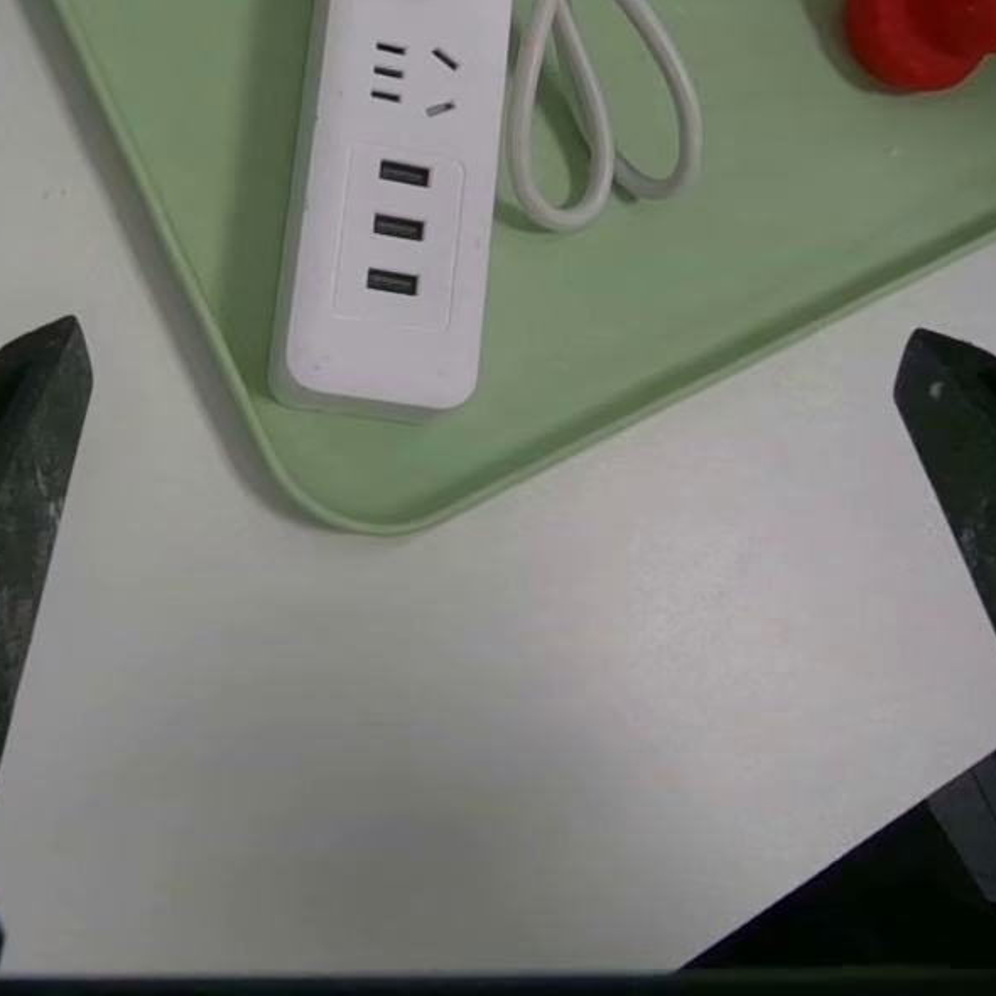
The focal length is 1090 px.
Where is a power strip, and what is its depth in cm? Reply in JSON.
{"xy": [405, 64], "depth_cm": 27.3}
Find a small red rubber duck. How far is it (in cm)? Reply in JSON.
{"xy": [939, 14], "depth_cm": 32.3}
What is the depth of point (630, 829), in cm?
29.9
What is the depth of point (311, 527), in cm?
28.7
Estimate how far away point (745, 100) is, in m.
0.334
